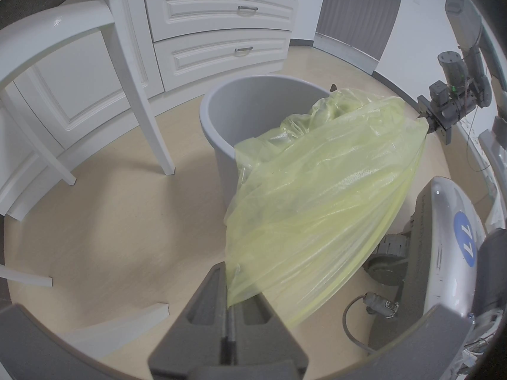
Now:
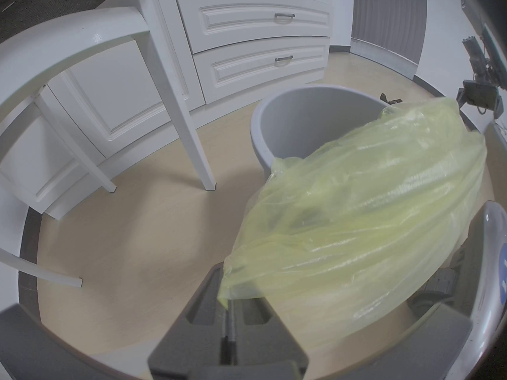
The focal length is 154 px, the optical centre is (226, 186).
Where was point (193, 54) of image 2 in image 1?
[154, 42]
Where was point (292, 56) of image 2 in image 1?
[251, 47]
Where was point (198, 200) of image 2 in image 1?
[159, 184]
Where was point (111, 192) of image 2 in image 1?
[71, 184]
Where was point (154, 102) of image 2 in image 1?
[114, 90]
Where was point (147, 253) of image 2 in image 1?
[113, 241]
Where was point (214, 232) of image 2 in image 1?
[175, 212]
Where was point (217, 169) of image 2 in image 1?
[176, 155]
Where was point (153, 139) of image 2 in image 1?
[112, 128]
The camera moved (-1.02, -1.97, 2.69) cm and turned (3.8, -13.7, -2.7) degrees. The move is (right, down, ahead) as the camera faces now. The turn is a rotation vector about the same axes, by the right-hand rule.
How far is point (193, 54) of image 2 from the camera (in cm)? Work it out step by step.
In image 1: (154, 42)
Lens distortion: too large to triangulate
Depth ≈ 37.0 cm
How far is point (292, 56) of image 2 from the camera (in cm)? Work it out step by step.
In image 1: (251, 47)
Lens distortion: too large to triangulate
Depth ≈ 51.9 cm
